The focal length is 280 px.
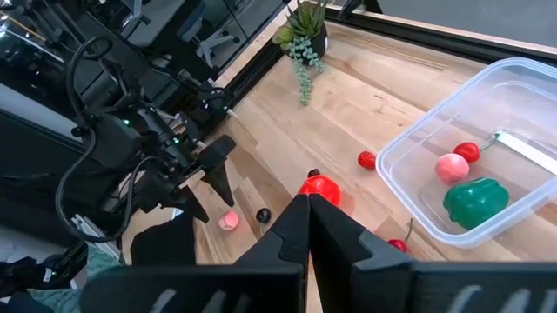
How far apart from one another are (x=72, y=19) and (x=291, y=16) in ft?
1.18

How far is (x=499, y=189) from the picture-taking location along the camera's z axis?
0.27m

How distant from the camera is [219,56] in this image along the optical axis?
10.806 feet

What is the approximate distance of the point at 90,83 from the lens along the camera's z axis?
0.36 meters

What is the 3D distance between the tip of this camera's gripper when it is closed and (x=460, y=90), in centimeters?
26.7

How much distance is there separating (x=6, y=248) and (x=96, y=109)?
107.35 inches

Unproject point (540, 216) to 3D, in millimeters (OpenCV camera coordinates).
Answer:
(248, 57, 271)

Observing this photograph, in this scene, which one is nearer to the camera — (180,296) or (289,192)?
(180,296)

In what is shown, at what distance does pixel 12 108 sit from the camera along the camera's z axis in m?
2.75

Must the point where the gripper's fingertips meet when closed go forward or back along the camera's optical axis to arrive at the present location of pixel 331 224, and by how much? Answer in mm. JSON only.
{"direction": "back", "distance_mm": 32}

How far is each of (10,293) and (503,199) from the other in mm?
996

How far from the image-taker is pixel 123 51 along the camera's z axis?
16.55 inches

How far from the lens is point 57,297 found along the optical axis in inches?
12.06

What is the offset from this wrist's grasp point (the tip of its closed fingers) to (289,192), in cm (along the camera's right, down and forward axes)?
(-0.2, 4.0, 35.7)

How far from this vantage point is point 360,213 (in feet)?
1.24

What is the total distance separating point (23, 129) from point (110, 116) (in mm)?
3292

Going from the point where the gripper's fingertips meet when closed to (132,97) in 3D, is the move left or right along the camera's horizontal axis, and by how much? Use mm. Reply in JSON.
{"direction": "left", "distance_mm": 203}

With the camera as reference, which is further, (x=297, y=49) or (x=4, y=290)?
(x=4, y=290)

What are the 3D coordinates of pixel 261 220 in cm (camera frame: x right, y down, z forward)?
(-3.6, 10.1, 45.2)

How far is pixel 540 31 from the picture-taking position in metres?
1.32

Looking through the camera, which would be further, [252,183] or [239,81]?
[239,81]

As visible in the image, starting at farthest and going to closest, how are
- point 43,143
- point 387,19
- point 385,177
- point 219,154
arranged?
point 43,143, point 387,19, point 219,154, point 385,177

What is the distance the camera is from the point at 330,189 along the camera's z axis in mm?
379

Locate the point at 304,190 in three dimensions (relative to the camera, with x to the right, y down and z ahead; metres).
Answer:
(0.027, 0.046, 0.386)

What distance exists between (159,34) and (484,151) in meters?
1.06

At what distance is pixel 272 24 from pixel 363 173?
60.4cm

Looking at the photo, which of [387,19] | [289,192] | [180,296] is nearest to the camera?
[180,296]
